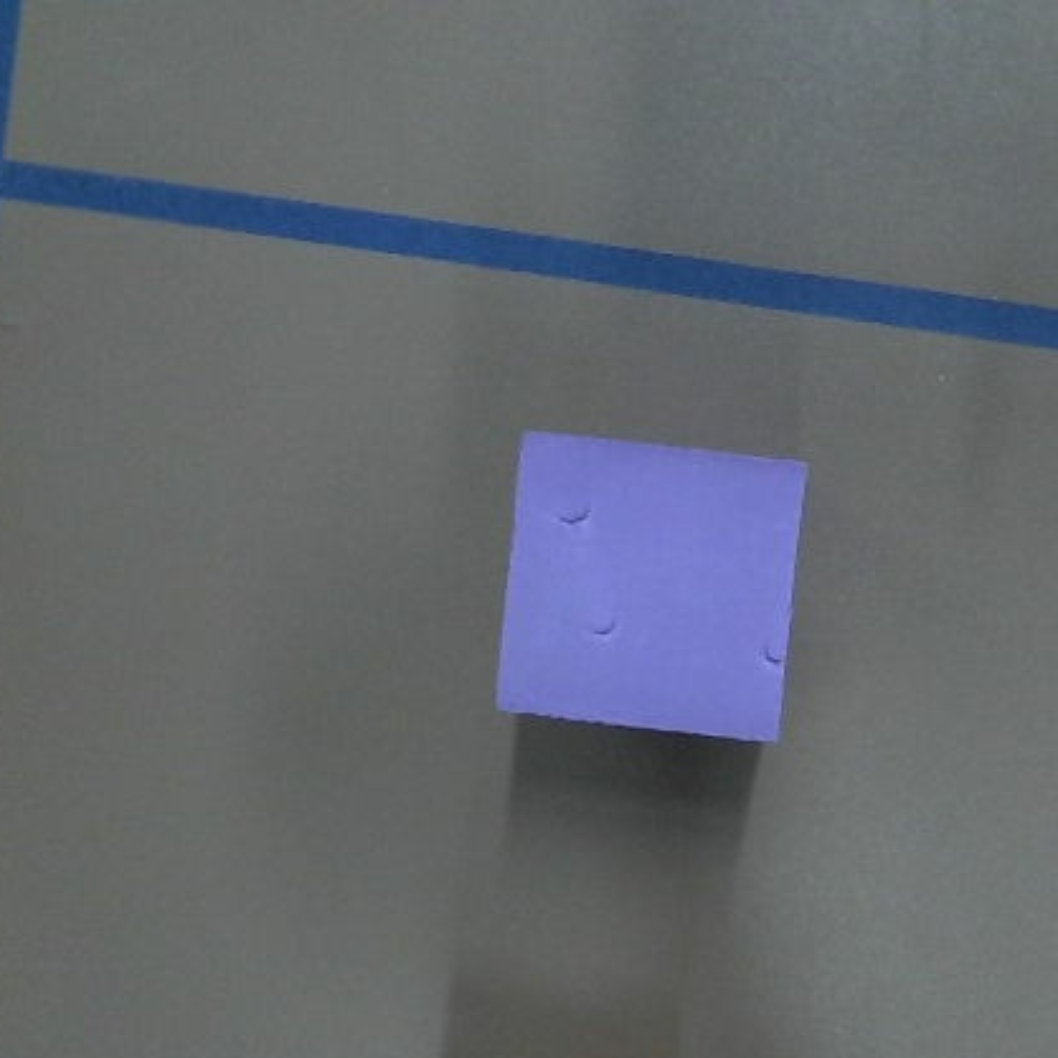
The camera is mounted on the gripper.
How far from the camera would you say the purple block at 653,582 is (cm)? 24.8 cm.
Tell me the width of the purple block at 653,582 in the real world. In cm, please. 6.1 cm.
